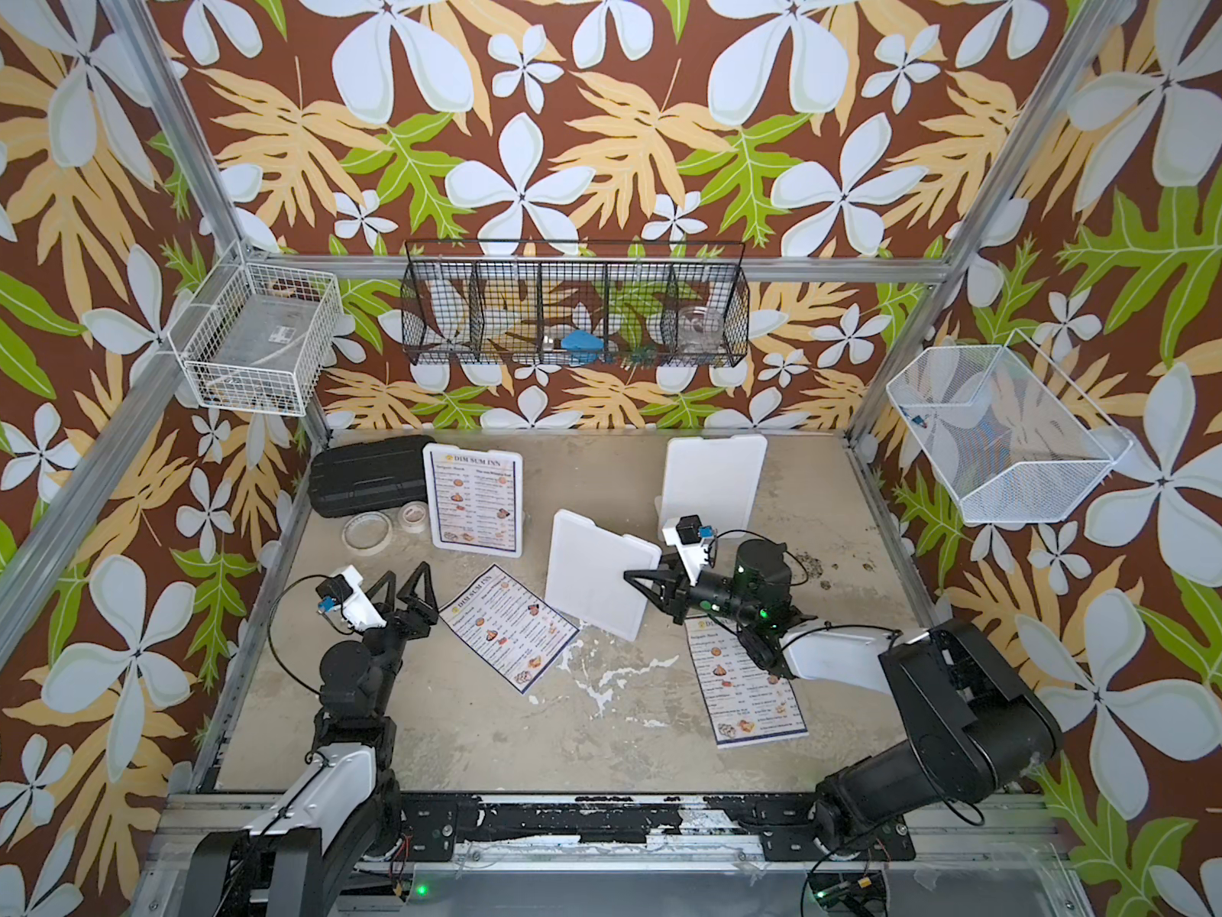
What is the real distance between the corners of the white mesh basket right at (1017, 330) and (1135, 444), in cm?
24.8
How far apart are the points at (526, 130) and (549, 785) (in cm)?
93.7
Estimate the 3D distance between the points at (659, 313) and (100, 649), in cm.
94.4
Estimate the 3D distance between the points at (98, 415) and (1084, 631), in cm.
124.1
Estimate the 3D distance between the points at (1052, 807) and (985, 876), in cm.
14.4
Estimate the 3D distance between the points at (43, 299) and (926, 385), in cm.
130.5
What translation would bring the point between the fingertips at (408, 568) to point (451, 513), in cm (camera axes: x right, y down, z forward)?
3.1, -7.2, 16.8
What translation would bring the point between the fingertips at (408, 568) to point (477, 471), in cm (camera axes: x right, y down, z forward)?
8.6, -14.6, 10.8
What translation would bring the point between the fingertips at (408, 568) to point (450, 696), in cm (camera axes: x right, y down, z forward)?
5.0, 21.0, 5.8
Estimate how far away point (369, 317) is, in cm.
104.8
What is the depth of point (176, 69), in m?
0.749
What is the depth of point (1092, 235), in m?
0.710
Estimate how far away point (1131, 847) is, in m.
0.653
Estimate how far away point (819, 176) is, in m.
0.848
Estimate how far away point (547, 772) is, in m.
0.812
